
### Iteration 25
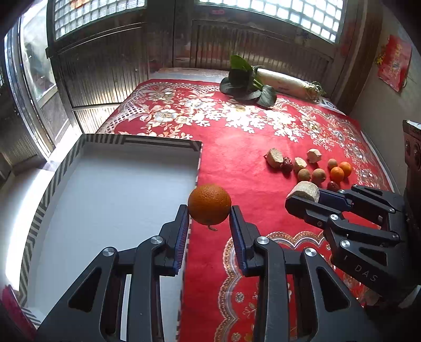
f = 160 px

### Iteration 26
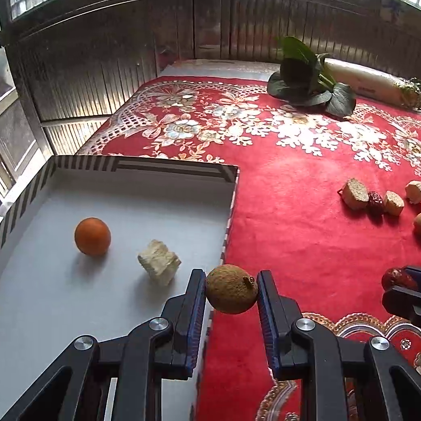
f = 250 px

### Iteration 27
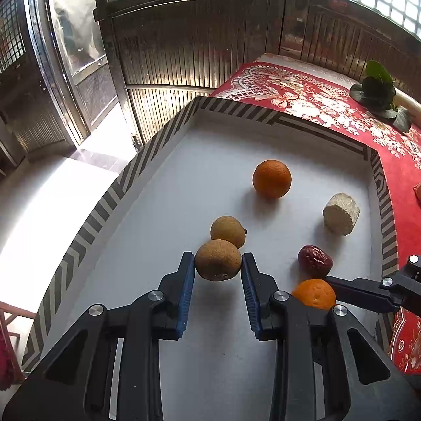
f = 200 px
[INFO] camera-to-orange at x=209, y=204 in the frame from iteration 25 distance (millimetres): 108
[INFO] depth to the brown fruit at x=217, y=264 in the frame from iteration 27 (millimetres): 109
